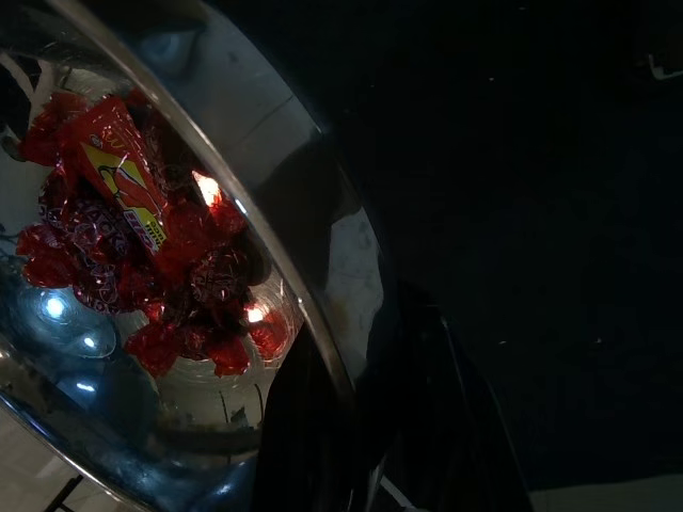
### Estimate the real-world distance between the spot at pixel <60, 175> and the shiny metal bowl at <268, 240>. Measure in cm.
13.4 centimeters.

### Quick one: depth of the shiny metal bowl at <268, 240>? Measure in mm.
59 millimeters.

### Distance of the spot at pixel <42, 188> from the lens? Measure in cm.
16.3 centimeters.

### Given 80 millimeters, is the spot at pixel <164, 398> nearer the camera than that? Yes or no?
No.

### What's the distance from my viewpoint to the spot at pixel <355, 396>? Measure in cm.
6.8 centimeters.

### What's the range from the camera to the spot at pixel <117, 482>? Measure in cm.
18.2 centimeters.

